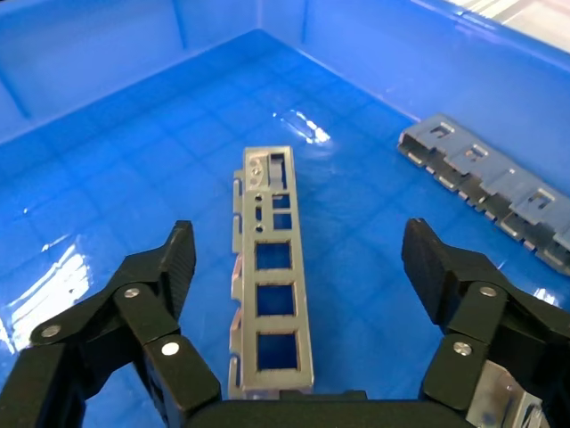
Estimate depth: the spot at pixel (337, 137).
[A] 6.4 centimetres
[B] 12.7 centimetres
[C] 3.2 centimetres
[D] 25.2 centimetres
[D]
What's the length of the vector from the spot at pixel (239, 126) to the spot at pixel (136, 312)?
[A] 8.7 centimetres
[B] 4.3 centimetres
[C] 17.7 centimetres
[C]
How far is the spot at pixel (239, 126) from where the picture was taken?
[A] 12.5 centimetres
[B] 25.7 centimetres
[B]
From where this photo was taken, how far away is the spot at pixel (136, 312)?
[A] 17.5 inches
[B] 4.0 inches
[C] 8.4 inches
[B]
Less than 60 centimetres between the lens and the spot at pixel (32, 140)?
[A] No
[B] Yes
[B]
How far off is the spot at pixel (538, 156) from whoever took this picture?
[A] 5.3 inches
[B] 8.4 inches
[B]
